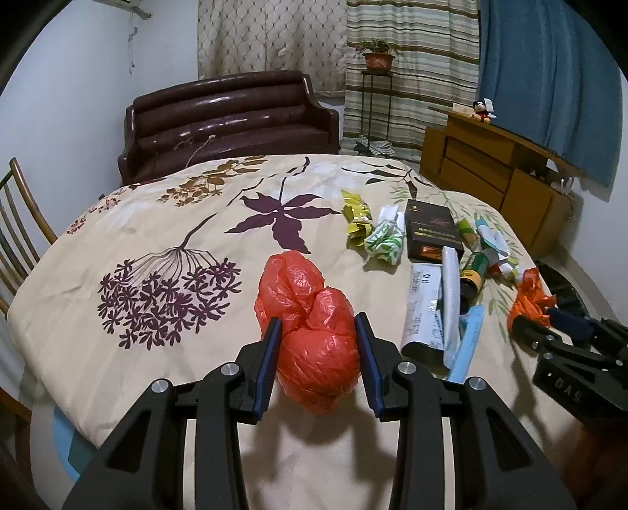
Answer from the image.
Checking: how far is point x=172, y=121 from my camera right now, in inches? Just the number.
63.4
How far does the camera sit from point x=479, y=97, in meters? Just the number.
1.394
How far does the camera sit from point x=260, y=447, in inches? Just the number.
4.0
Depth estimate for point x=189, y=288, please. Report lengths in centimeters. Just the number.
18.7
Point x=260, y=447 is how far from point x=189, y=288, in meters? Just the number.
0.141
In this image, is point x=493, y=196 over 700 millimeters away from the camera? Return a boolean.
True
